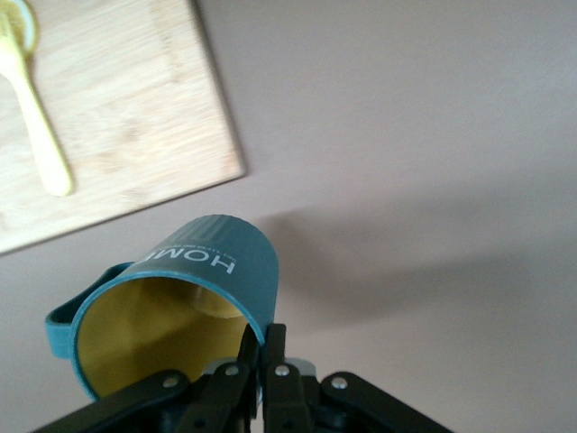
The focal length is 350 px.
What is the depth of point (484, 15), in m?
0.267
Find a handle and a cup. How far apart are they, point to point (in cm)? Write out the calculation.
Handle: at (50, 162), depth ≈ 30.6 cm
Cup: at (175, 308), depth ≈ 22.0 cm
Offset in the image plane ≈ 17.5 cm
Depth offset = 30.6 − 22.0 = 8.6 cm
Distance = √(offset in the image plane² + depth offset²) = √(17.5² + 8.6²) = 19.5 cm
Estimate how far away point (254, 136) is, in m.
0.301
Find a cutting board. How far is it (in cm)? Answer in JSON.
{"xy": [127, 86], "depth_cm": 29.4}
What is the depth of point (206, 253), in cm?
15.2
